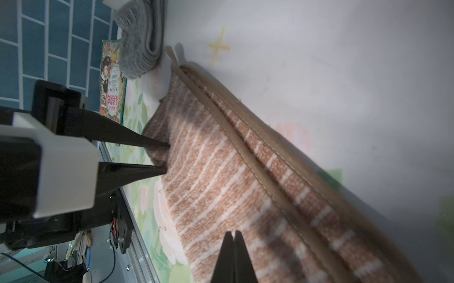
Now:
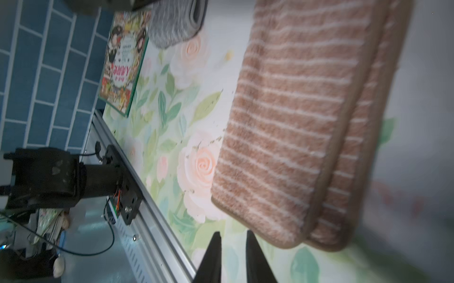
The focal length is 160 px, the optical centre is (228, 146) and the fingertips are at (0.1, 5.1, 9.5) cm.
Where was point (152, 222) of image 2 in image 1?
[140, 254]
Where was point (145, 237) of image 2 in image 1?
[136, 268]
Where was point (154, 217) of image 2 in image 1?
[142, 249]
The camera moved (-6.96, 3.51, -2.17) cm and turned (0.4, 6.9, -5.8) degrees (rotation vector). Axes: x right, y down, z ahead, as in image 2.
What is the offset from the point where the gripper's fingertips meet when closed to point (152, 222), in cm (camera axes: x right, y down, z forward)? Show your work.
Same point in image 1: (140, 254)
Lens distortion: small
Corrected for the turn = (140, 254) rotated by (-0.4, -6.9, 5.8) degrees = (101, 253)
Shift in x = 101 − 152 = -51 px
Pixels from centre = 101 − 228 = -127 px
Depth = (focal length × move right − pixels from centre × move ahead) ÷ shift = (160 × (-6.96) − (-127) × (-2.17)) ÷ (-51) = (-1113.6 − 275.59) ÷ (-51) = -1389.19 ÷ (-51) = 27.2 cm
Right of the camera ≈ -13.0 cm
Down from the camera ≈ 12.2 cm
Offset = (right, down, depth) − fingertips = (-13.0, 12.2, 27.2) − (0.1, 5.1, 9.5) = (-13.1, 7.1, 17.7) cm
Between the fingers? no
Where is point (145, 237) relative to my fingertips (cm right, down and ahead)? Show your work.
Same point in image 1: (136, 268)
Lens distortion: small
Corrected for the turn = (136, 268) rotated by (-0.4, -6.9, 5.8) degrees = (94, 269)
Shift in x = 94 − 145 = -51 px
Pixels from centre = 94 − 228 = -134 px
Depth = (focal length × move right − pixels from centre × move ahead) ÷ shift = (160 × (-6.96) − (-134) × (-2.17)) ÷ (-51) = (-1113.6 − 290.78) ÷ (-51) = -1404.38 ÷ (-51) = 27.5 cm
Right of the camera ≈ -14.4 cm
Down from the camera ≈ 14.7 cm
Offset = (right, down, depth) − fingertips = (-14.4, 14.7, 27.5) − (0.1, 5.1, 9.5) = (-14.5, 9.6, 18.0) cm
Between the fingers? no
